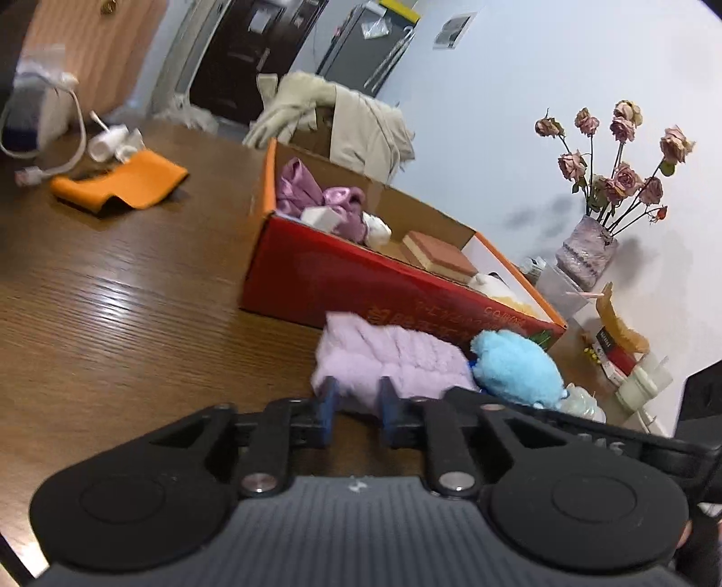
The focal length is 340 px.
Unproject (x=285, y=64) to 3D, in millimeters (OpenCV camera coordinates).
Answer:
(-968, -3104, 3545)

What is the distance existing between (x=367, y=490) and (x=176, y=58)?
4083mm

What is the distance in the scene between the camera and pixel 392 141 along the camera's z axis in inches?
42.04

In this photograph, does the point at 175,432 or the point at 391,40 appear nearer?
the point at 175,432

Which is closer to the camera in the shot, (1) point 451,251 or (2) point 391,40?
(1) point 451,251

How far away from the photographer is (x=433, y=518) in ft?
0.157

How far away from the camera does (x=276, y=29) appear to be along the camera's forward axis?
10.478 ft

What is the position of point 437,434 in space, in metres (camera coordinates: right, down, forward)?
(0.019, 0.033, 0.078)

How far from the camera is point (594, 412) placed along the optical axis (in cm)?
23.8

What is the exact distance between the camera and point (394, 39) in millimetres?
2281

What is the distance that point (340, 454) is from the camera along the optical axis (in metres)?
0.166

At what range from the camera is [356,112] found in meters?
1.010

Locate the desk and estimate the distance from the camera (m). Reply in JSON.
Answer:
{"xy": [136, 288], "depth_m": 0.178}

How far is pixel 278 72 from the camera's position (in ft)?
11.751

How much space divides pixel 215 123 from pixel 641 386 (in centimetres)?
417.3

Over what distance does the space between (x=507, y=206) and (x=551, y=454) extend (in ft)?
4.051

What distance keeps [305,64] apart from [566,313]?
14.701 ft

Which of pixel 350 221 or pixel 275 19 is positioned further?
pixel 275 19
